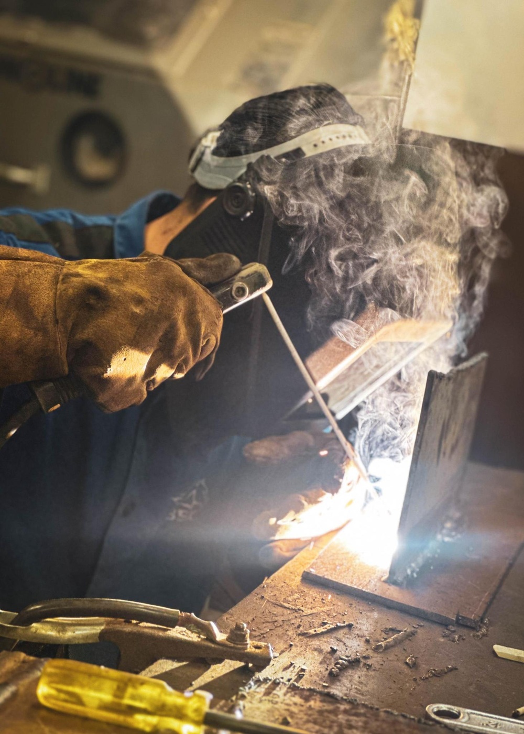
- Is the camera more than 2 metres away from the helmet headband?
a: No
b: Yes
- a
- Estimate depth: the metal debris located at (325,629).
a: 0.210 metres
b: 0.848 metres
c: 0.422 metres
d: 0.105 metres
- b
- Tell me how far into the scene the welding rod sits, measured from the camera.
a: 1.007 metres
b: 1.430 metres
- a
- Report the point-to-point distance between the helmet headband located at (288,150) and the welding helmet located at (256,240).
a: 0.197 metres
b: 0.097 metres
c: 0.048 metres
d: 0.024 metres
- b
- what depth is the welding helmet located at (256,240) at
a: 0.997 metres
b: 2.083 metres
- a
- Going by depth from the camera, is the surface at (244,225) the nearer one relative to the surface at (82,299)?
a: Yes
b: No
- b
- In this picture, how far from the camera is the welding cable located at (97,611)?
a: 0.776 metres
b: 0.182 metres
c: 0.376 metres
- a
